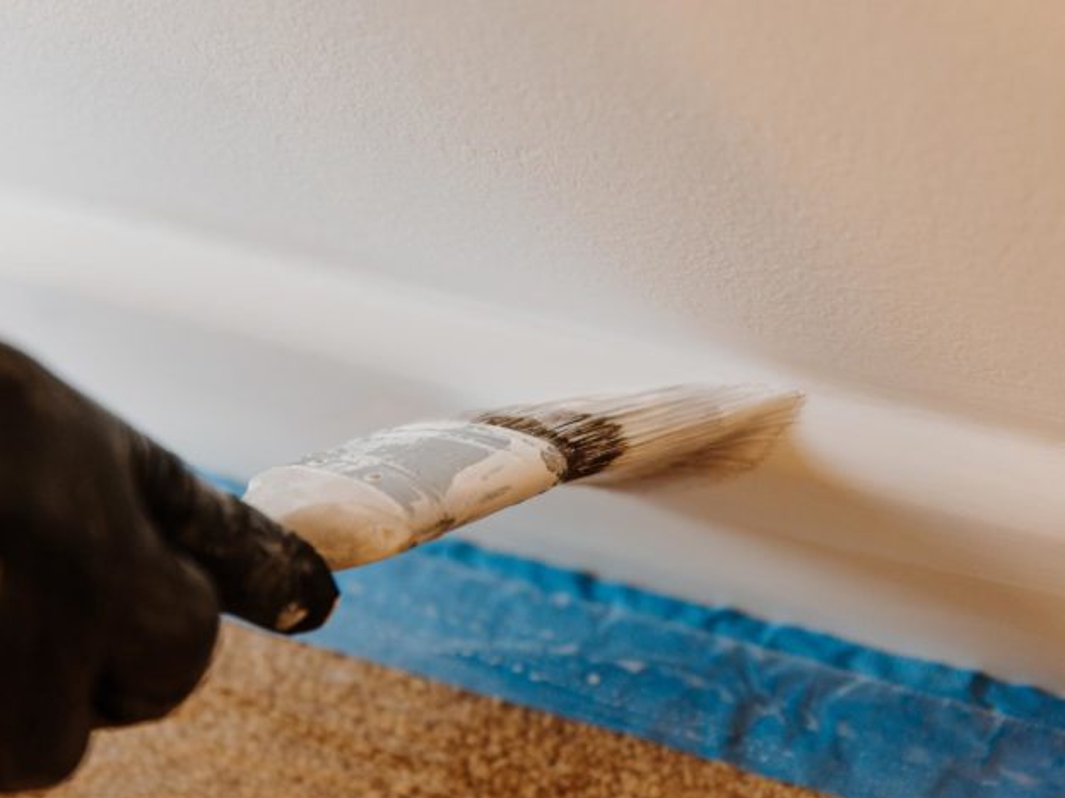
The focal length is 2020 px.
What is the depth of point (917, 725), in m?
0.569
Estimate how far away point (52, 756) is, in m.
0.334
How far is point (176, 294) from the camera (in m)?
0.541
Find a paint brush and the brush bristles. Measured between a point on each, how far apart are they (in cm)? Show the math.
Paint brush: pixel (511, 463), depth ≈ 44.5 cm
Brush bristles: pixel (659, 431), depth ≈ 47.7 cm
Offset across the image ≈ 3.5 cm
Depth offset = 47.7 - 44.5 = 3.2 cm
Distance = √(offset across the image² + depth offset²) = √(3.5² + 3.2²) = 4.7 cm
